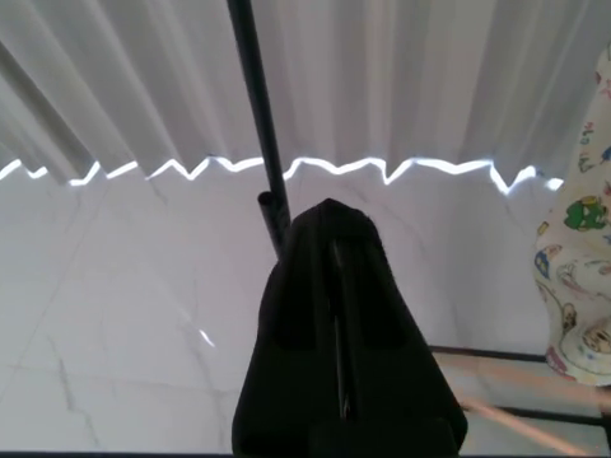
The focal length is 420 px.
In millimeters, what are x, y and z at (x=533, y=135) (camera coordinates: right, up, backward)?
(674, 277, -1250)

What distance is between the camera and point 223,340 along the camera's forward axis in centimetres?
123.0

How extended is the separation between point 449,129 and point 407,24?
369mm

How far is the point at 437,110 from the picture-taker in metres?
1.203

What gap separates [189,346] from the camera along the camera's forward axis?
122.5 centimetres

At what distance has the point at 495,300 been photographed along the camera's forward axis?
1227 millimetres

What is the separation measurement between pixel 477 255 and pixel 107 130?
1.297 m

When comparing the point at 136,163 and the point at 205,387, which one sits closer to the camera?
the point at 205,387

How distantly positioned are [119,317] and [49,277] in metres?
0.326

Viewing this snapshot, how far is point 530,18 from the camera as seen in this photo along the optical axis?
3.160 ft

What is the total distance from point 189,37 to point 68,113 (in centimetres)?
57.2

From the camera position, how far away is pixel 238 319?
125.8 centimetres

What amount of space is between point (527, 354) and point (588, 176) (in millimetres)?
791

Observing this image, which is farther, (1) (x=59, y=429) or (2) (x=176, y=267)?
(2) (x=176, y=267)

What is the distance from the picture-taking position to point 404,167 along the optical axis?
141.2 centimetres

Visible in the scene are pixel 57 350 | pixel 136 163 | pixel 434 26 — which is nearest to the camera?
pixel 434 26

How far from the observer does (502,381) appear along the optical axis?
1.106 metres

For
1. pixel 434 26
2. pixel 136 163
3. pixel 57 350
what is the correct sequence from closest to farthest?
pixel 434 26, pixel 57 350, pixel 136 163

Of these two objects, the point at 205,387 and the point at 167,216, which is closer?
the point at 205,387

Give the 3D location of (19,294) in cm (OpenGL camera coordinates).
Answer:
(-97.4, -22.4, -135.1)

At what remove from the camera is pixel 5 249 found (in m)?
1.454

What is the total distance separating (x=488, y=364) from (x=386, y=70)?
0.836 meters

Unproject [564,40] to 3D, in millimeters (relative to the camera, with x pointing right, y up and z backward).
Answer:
(619, 453, -1013)
